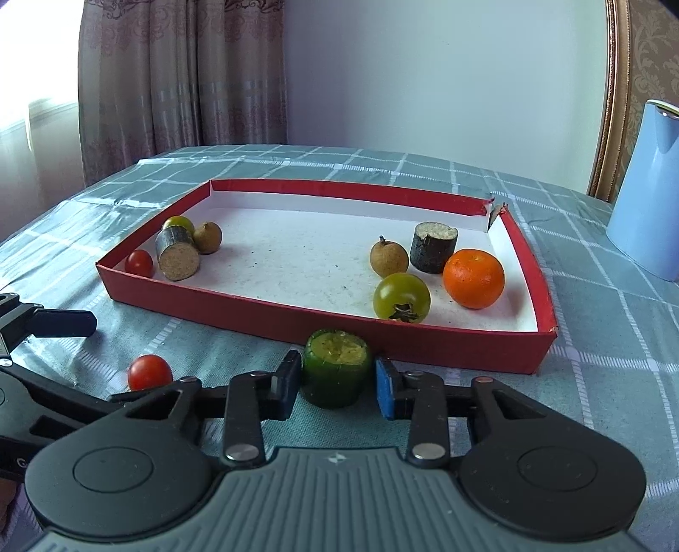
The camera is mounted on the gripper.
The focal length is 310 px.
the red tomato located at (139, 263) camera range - 8.5 inches
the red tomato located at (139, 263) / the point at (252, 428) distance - 8.3 inches
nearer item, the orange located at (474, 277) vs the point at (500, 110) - the orange located at (474, 277)
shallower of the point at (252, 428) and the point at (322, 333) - the point at (252, 428)
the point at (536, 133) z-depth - 30.5 inches
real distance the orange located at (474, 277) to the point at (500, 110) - 36.8 inches
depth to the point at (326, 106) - 44.8 inches
